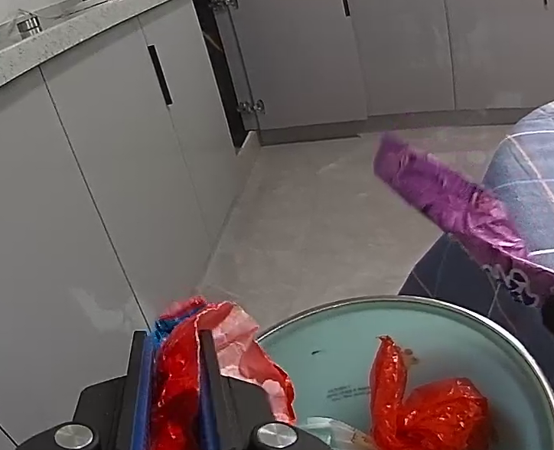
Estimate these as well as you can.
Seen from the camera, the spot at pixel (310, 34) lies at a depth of 1.732 m.
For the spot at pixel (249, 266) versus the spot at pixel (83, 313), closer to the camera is the spot at pixel (83, 313).
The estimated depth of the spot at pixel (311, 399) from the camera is 0.351 m.
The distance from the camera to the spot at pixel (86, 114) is 0.752 m.
